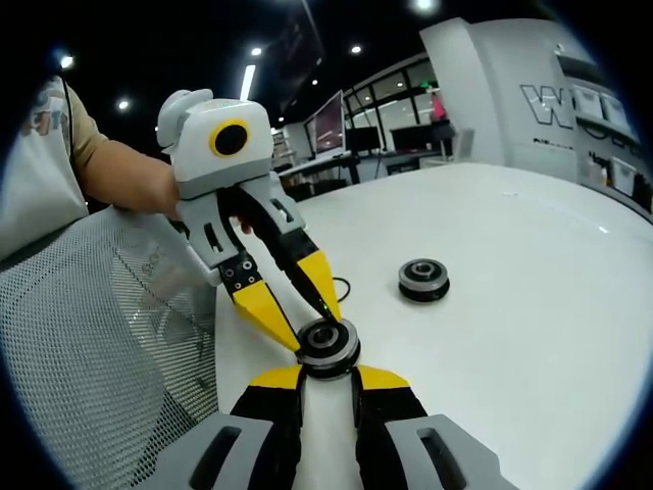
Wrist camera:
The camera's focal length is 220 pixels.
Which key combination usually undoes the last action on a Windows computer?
Ctrl+Z
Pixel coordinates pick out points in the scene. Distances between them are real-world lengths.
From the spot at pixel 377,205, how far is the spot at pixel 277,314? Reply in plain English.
Looks like 34.8 centimeters.
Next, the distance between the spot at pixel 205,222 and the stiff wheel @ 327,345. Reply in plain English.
11.1 centimeters or so.
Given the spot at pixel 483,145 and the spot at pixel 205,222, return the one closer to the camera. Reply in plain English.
The spot at pixel 205,222 is nearer.
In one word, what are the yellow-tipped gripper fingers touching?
Wheel
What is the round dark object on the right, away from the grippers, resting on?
It is resting on the white table.
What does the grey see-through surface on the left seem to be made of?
Mesh with small holes
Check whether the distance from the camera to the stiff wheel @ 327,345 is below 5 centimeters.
no
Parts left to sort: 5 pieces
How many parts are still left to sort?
5 pieces
